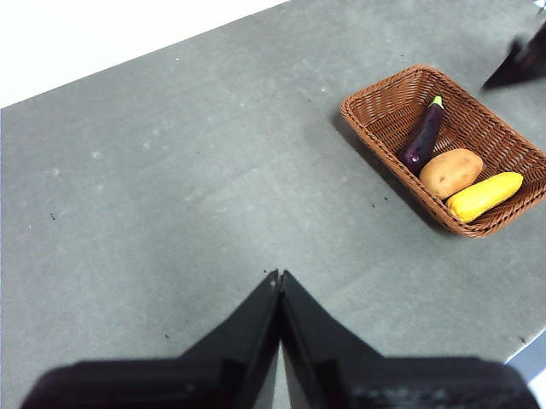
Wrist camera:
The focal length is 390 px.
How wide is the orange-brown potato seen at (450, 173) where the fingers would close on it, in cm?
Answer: My estimate is 6.0 cm.
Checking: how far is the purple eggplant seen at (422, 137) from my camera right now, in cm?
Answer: Maybe 59.9 cm.
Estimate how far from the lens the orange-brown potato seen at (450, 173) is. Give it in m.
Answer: Its depth is about 0.545 m.
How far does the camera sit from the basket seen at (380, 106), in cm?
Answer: Approximately 66.0 cm.
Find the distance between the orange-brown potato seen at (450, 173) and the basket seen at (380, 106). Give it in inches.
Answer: 7.2 in or so.
